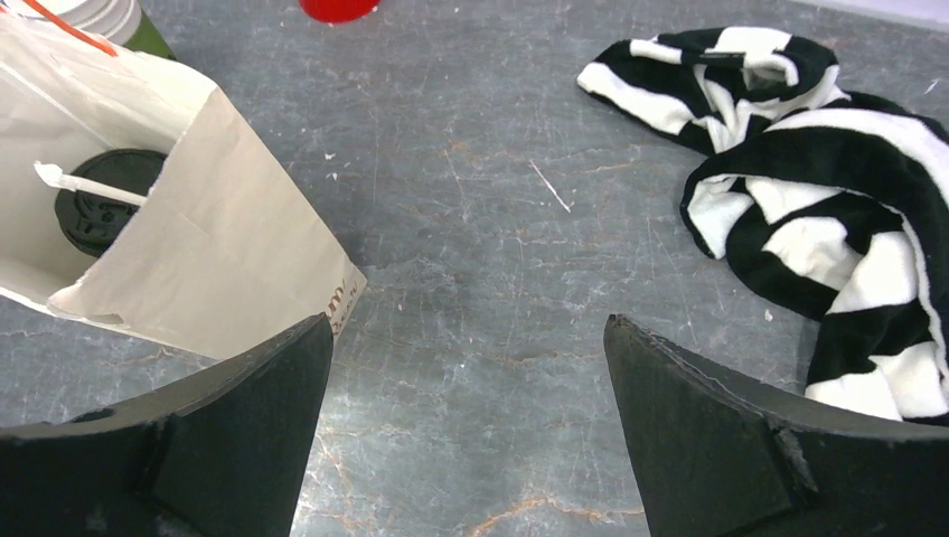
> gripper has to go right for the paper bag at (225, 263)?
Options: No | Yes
No
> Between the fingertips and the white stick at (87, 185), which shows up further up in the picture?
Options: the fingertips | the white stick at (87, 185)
the white stick at (87, 185)
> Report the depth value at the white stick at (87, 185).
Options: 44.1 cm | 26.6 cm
26.6 cm
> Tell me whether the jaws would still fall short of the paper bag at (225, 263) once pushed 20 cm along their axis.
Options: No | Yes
No
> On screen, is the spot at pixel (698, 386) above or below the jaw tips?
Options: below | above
below
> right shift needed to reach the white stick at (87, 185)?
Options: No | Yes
No
